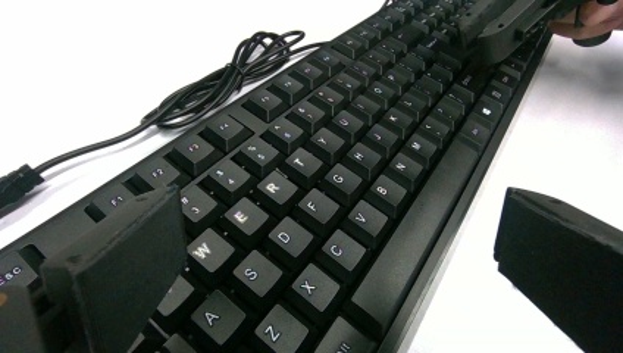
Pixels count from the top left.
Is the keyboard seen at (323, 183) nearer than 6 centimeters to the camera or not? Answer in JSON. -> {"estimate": false}
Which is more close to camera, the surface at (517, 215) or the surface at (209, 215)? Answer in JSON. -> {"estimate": "surface at (517, 215)"}
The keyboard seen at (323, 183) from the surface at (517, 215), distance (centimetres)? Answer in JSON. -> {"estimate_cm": 8.3}
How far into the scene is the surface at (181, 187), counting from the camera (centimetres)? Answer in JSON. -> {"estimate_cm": 13.6}
